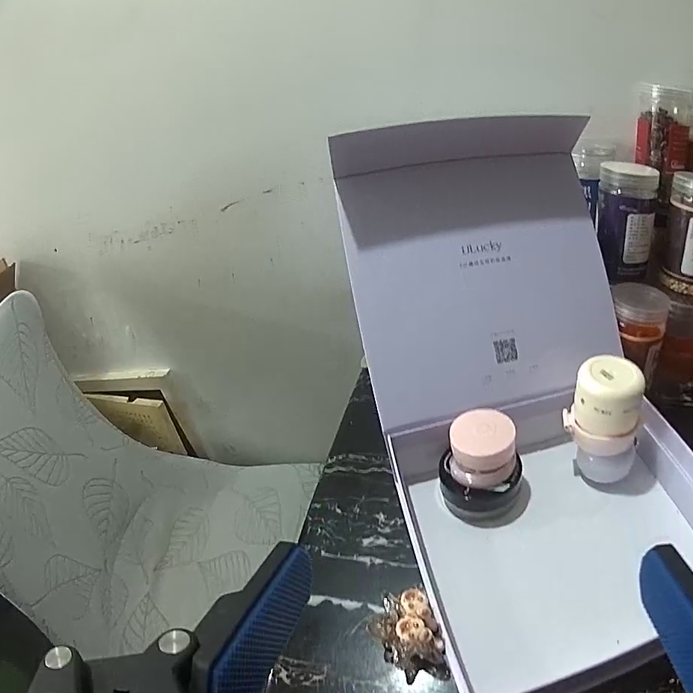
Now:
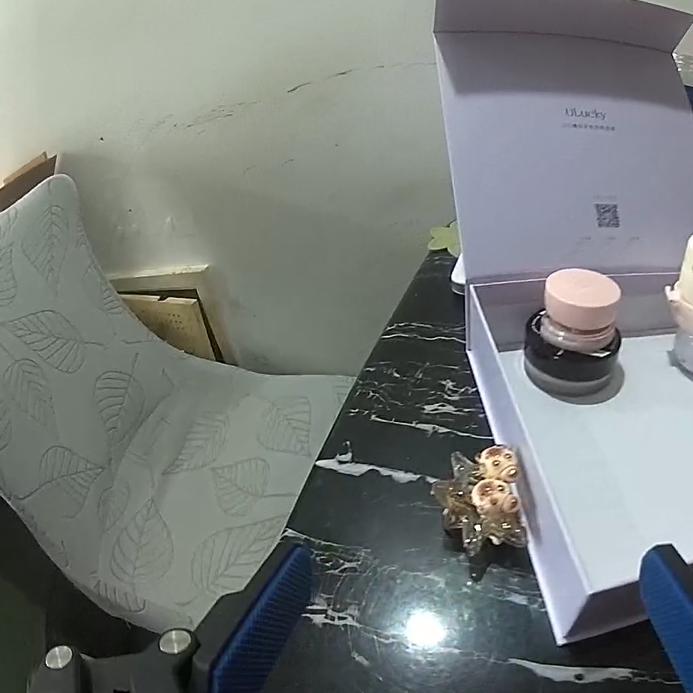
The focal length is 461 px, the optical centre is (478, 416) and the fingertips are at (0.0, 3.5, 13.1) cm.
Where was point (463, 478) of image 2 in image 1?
[391, 612]
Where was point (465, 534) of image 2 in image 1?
[396, 656]
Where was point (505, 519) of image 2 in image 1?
[422, 645]
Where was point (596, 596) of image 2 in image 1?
out of view
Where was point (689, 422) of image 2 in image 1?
[586, 535]
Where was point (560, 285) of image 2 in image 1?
[462, 432]
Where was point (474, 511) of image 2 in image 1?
[399, 641]
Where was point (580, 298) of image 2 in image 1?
[480, 445]
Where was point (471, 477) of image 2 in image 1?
[396, 613]
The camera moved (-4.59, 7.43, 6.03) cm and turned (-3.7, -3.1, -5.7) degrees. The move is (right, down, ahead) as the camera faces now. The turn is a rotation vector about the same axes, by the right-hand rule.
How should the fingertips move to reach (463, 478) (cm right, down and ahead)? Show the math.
In image 1: (391, 612)
Lens distortion: too large to triangulate
Depth ≈ 23.0 cm
Right of the camera = (x - centre x) · depth / focal length = (463 - 478) · 23.0 / 461 = -0.7 cm
Down from the camera = (y - centre y) · depth / focal length = (478 - 416) · 23.0 / 461 = 3.1 cm
From the fingertips = (right, down, depth) - fingertips = (-0.7, 3.1, 23.0) - (0.0, 3.5, 13.1) = (-0.7, -0.4, 9.9) cm
Would the fingertips close on that exact spot? no
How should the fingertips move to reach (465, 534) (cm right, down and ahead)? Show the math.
In image 1: (396, 656)
Lens distortion: too large to triangulate
Depth ≈ 21.0 cm
Right of the camera = (x - centre x) · depth / focal length = (465 - 478) · 21.0 / 461 = -0.6 cm
Down from the camera = (y - centre y) · depth / focal length = (534 - 416) · 21.0 / 461 = 5.4 cm
From the fingertips = (right, down, depth) - fingertips = (-0.6, 5.4, 21.0) - (0.0, 3.5, 13.1) = (-0.6, 1.9, 7.9) cm
Would the fingertips close on that exact spot? no
